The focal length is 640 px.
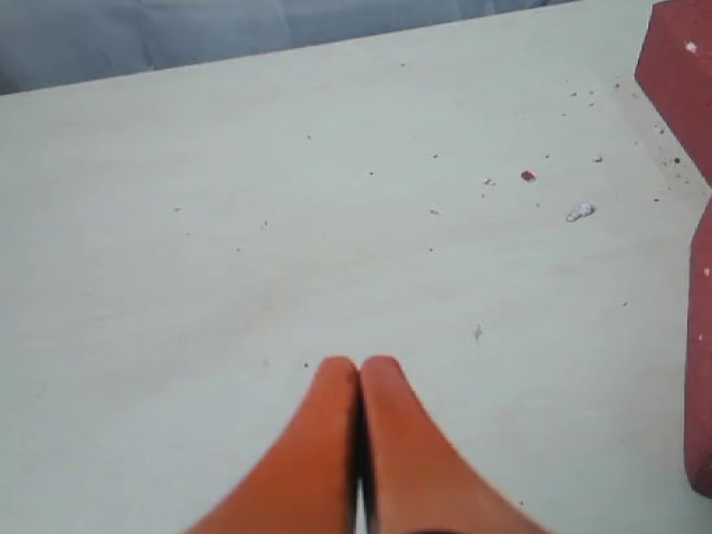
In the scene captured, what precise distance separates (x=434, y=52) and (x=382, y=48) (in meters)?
0.04

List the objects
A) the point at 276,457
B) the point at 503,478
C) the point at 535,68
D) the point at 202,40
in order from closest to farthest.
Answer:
the point at 276,457 → the point at 503,478 → the point at 535,68 → the point at 202,40

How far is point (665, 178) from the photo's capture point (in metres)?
0.33

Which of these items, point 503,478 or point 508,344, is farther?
point 508,344

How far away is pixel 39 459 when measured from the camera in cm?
26.9

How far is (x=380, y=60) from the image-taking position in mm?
411

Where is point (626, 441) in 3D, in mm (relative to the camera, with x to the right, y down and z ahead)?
(104, 67, 253)

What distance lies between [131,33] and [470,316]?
33.0 centimetres

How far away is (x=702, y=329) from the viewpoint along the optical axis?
0.774 ft

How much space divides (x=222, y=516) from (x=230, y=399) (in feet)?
0.70

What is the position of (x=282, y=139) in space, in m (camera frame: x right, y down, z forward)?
(-0.043, -0.075, 0.373)

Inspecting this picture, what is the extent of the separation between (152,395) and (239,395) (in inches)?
1.52

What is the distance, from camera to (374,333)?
0.29m

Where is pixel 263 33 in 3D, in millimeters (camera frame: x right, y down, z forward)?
(-68, -172, 465)

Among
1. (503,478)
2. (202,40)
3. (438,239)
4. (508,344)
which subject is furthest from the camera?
(202,40)

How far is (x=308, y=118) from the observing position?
0.38 metres

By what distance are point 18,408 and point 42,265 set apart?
7.9 cm

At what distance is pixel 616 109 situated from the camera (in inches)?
14.27

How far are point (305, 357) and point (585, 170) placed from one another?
177 mm

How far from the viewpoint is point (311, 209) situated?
1.108 ft

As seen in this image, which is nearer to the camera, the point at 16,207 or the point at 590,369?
the point at 590,369

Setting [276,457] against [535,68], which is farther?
[535,68]

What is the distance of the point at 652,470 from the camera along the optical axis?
245 mm
